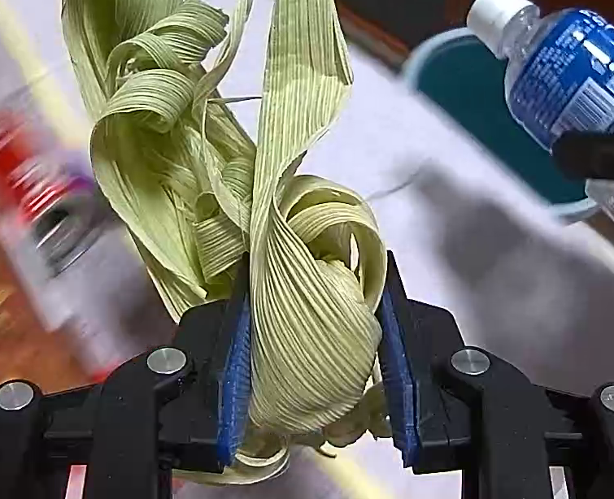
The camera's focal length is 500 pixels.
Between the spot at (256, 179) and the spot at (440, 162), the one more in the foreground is the spot at (256, 179).
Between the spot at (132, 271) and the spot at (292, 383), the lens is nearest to the spot at (292, 383).
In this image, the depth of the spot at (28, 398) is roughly 7.3 centimeters.
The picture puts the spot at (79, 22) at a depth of 14.3 centimeters.
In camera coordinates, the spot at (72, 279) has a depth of 30.9 centimeters.
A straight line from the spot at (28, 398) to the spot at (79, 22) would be 12.5 centimeters long.
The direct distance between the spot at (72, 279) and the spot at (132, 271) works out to 4.2 centimeters.
